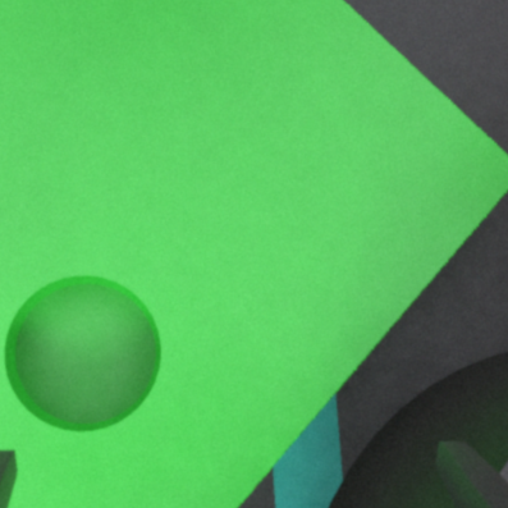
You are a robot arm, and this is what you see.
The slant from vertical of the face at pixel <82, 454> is 90°.
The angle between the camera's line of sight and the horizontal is 75°.
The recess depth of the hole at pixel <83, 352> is 0.025 m.
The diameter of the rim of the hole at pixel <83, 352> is 0.048 m.
